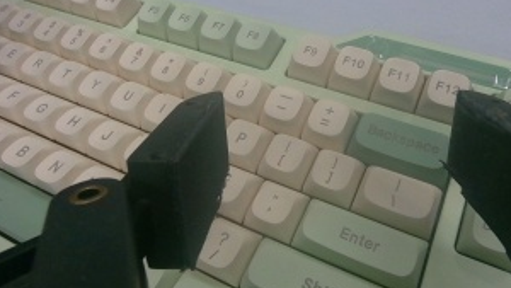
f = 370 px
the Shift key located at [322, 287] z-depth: 10.9 cm
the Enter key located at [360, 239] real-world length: 4.0 cm
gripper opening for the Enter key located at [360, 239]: 1.6 cm
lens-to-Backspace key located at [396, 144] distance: 13.0 cm
